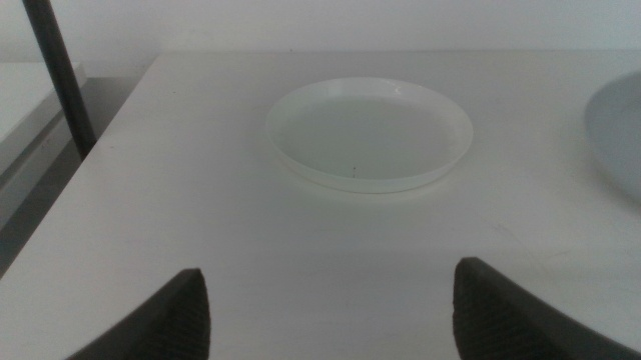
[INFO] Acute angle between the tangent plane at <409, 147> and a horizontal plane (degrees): 1
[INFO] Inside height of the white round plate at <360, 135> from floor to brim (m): 0.016
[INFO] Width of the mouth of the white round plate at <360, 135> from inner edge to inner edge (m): 0.177
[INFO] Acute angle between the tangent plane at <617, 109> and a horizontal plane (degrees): 2
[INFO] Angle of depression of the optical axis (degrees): 36
